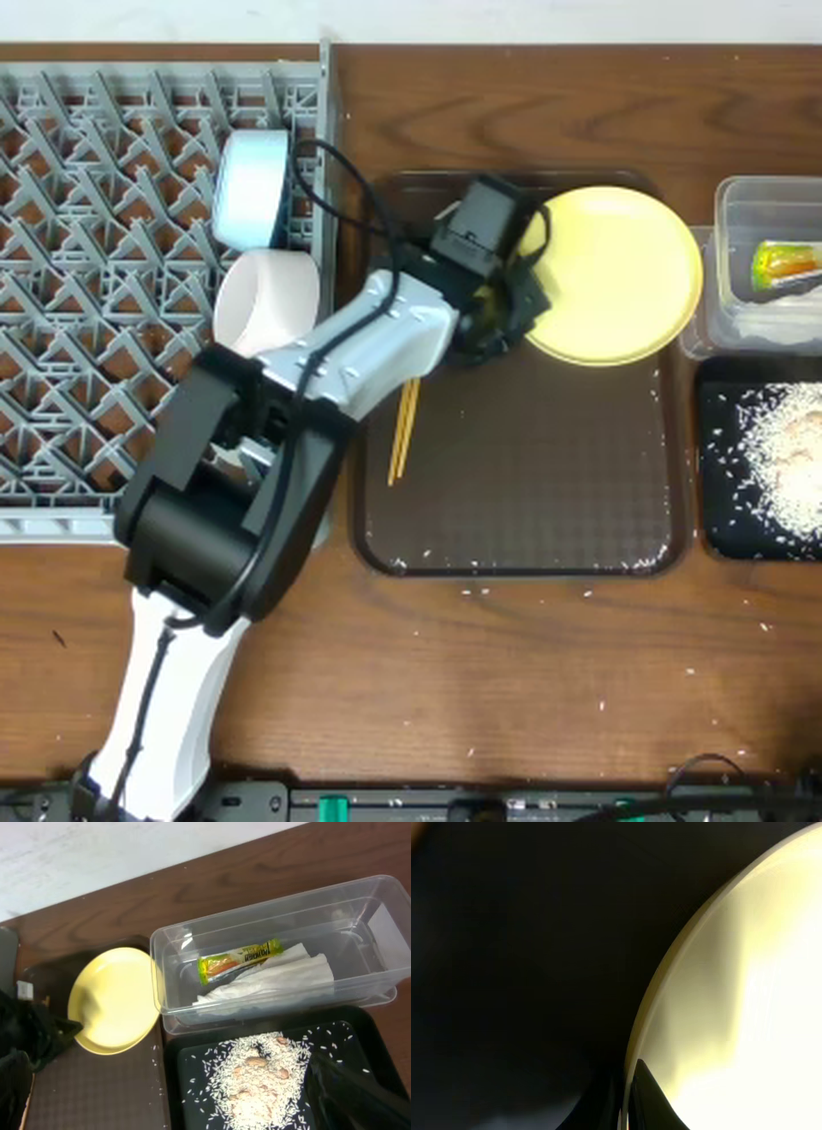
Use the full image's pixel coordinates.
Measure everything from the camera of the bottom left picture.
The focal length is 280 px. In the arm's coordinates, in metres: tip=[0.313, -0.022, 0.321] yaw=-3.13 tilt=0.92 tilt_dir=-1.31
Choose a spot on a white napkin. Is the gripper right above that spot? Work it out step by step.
White napkin: at (279, 980)
Spot straight below the gripper: (238, 1102)
Gap right in the picture ≈ 0.077 m
Gap up in the picture ≈ 0.160 m
Picture right, in the arm's axes = (cos(yaw), sin(yaw)) = (cos(-3.13), sin(-3.13)) = (-1.000, -0.012)
Picture up, in the arm's axes = (-sin(yaw), cos(yaw)) = (0.012, -1.000)
Move = gap right · picture right + gap up · picture up = 0.077 · (-1.000, -0.012) + 0.160 · (0.012, -1.000) = (-0.075, -0.161) m
Target = tip + move = (0.313, -0.022) + (-0.075, -0.161) = (0.238, -0.183) m
Distance to move = √((-0.075)² + (-0.161)²) = 0.178 m
Lined up (within 0.02 m)? 0.178 ≥ 0.02, so no
